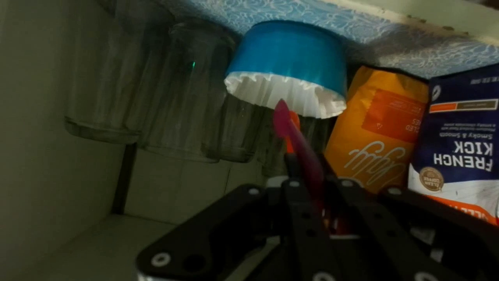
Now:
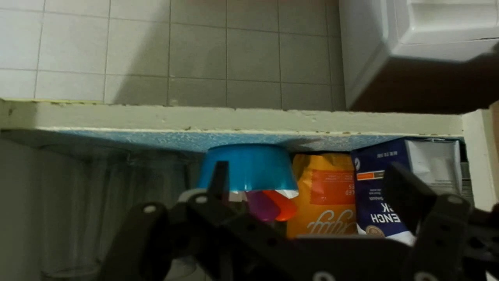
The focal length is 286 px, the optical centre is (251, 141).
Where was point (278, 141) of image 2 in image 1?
[350, 29]
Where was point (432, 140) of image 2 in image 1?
out of view
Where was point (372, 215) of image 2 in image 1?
[436, 155]
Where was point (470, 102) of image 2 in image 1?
out of view
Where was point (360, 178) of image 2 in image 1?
[433, 110]
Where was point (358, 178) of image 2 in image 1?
[432, 110]
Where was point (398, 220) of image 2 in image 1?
[471, 165]
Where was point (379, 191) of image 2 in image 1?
[457, 126]
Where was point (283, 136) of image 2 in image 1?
[360, 16]
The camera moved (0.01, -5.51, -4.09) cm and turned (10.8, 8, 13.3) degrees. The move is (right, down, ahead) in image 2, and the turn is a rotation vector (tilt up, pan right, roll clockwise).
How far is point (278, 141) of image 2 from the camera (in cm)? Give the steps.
Match in image 1: (350, 29)
Lens distortion: small
Corrected for the turn = (350, 29) rotated by (-10.8, -8, -13.3) degrees = (283, 76)
Parallax in y = 76 - 141 = -65 px
Pixels from centre = 76 - 141 = -65 px
Depth = (focal length * move down - pixels from centre * move ahead) / parallax = (286 * (-5.51) - (-65) * (-4.09)) / (-65) = (-1575.86 - 265.85) / (-65) = -1841.71 / (-65) = 28.3 cm
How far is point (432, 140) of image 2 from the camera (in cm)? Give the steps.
Match in image 1: out of view, so can't triangulate
Depth by eye: about 29.3 cm
